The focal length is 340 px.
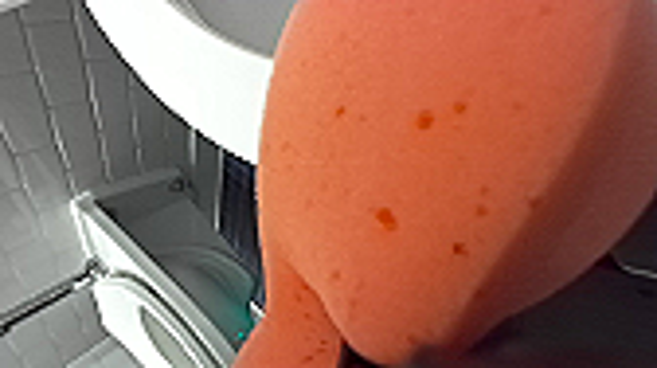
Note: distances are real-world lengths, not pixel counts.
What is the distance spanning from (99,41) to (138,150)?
0.280 metres

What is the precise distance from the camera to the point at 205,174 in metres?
1.093

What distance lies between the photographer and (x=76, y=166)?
74.9 centimetres

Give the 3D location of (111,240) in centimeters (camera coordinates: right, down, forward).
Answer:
(-45.4, 11.7, 74.3)

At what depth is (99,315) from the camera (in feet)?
3.459

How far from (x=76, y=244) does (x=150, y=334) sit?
30.7 centimetres

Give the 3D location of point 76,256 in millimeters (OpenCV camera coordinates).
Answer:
(-631, 180, 882)

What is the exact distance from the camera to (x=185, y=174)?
1.027 meters

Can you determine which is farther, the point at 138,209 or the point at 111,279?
the point at 138,209

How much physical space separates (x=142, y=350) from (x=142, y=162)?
0.466 metres

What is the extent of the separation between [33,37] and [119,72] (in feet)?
0.508

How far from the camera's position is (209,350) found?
63.8 cm

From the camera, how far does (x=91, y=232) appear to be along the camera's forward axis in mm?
800

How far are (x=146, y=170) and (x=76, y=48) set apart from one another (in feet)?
1.157

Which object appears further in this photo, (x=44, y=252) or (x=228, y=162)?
(x=228, y=162)

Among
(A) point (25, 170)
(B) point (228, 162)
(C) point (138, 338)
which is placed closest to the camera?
(A) point (25, 170)

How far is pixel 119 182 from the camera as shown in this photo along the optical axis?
857mm

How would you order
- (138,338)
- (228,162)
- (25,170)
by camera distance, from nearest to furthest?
(25,170), (138,338), (228,162)

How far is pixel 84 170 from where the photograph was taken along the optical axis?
0.768m

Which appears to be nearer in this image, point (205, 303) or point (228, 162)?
point (205, 303)

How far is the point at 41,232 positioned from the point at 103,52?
1.434 feet

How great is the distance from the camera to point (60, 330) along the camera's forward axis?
971mm

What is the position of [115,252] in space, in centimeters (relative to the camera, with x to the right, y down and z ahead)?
(-45.5, 14.6, 75.9)
